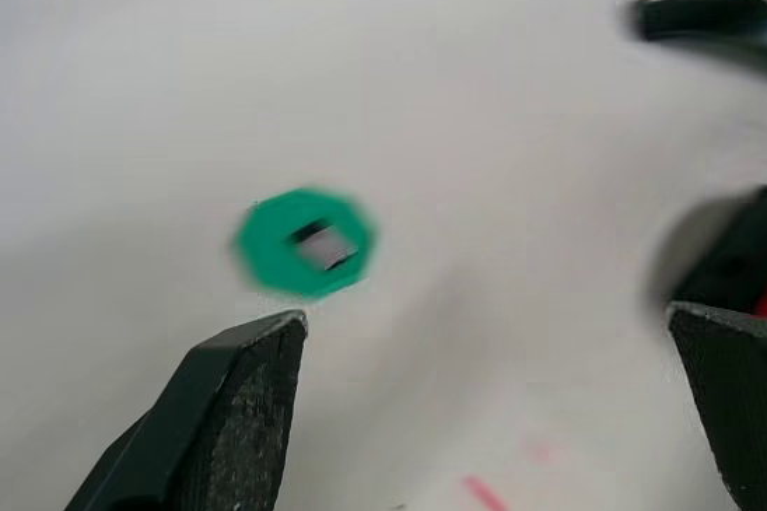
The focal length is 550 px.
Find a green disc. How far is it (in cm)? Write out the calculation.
Position in the image: (307, 238)
Opposite edges: (242, 226), (369, 257)
Apparent size = sqrt((369 - 242)^2 + (257 - 226)^2) = 131 px
Actual size ≈ 4.6 cm
Depth = focal length * actual size / apparent size = 550 * 4.6 / 131 = 19.3 cm
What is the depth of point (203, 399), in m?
0.07
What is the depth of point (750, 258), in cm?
19.4
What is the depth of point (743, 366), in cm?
7.8
